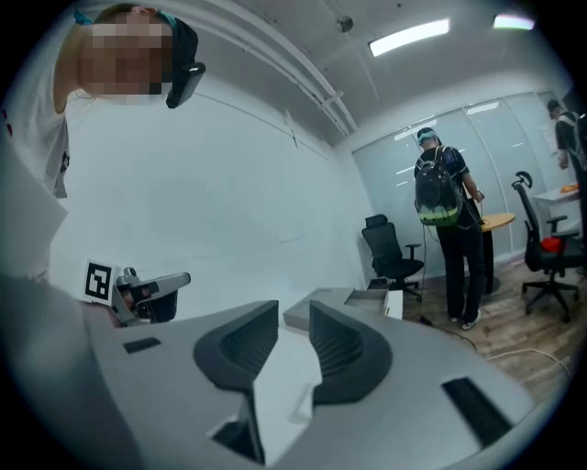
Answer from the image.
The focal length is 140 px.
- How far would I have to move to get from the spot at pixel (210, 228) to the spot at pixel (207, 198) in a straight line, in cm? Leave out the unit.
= 14.1
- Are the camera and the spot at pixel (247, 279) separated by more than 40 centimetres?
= Yes
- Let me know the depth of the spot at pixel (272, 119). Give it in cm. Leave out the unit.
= 110.5
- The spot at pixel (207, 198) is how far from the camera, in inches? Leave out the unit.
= 22.4
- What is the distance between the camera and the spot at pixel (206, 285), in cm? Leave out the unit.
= 48.7
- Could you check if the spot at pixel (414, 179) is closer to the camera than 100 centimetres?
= No
